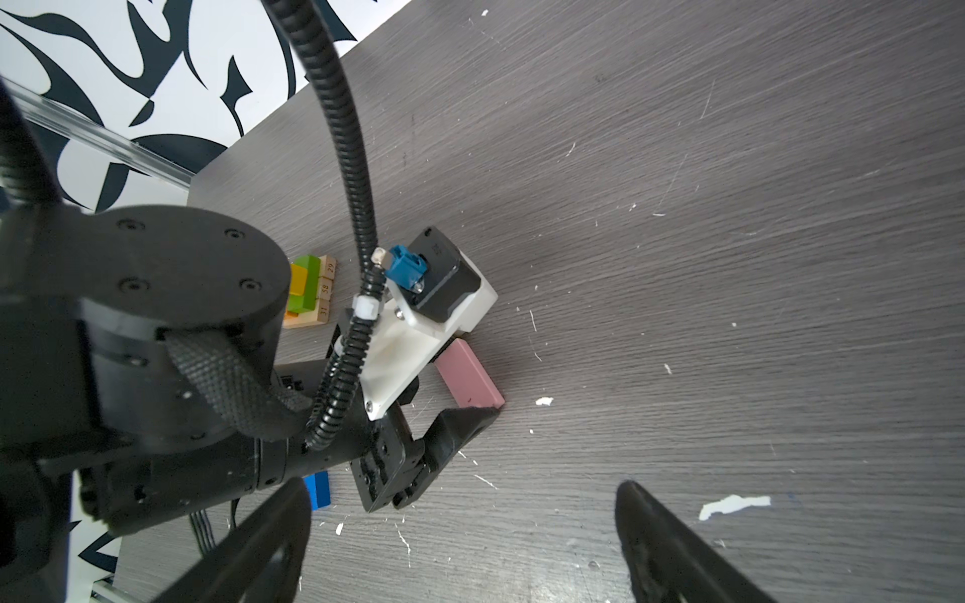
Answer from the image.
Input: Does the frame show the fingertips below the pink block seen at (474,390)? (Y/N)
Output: Y
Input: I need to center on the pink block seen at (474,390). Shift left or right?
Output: right
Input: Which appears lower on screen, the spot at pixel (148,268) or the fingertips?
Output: the fingertips
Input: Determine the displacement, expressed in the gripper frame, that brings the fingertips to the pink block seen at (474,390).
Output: right: 0.010 metres, down: 0.082 metres, forward: 0.137 metres
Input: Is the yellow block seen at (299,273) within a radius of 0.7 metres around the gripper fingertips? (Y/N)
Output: Y
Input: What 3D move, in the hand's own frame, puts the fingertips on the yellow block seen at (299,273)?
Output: left: 0.174 metres, down: 0.051 metres, forward: 0.282 metres
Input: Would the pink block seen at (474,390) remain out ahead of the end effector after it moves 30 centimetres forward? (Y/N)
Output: N
